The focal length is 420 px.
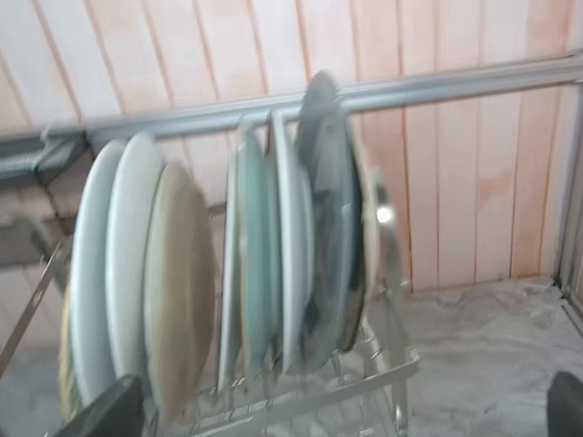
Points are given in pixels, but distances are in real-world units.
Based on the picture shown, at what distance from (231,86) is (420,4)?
298 mm

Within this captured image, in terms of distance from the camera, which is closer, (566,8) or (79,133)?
(566,8)

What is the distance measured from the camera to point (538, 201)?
67.6 cm

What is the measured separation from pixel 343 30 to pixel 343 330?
428mm

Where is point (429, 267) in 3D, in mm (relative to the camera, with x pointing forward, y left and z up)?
(760, -258, -84)

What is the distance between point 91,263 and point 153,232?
0.125 ft

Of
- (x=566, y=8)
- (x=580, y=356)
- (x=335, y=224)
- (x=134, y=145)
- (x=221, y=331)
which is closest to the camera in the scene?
(x=335, y=224)

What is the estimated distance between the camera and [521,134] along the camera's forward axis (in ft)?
2.03

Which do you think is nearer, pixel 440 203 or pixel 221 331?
pixel 221 331

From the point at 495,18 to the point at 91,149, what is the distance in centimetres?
60.5

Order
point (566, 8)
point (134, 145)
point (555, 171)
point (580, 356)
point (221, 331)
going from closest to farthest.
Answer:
point (221, 331), point (134, 145), point (566, 8), point (580, 356), point (555, 171)

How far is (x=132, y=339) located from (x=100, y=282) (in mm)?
37

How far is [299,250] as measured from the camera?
0.863 feet

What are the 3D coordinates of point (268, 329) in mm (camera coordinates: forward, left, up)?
(277, 13, -64)

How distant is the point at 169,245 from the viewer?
292mm

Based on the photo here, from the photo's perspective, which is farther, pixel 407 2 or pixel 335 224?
pixel 407 2

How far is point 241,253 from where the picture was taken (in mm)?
272

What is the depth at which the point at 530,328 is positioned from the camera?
0.65 metres

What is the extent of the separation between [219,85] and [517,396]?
23.60 inches

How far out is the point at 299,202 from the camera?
0.27 metres

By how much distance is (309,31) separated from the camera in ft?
1.87

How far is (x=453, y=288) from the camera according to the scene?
75.7 cm

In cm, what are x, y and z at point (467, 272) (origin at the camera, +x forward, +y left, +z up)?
(75.8, -33.2, -9.3)
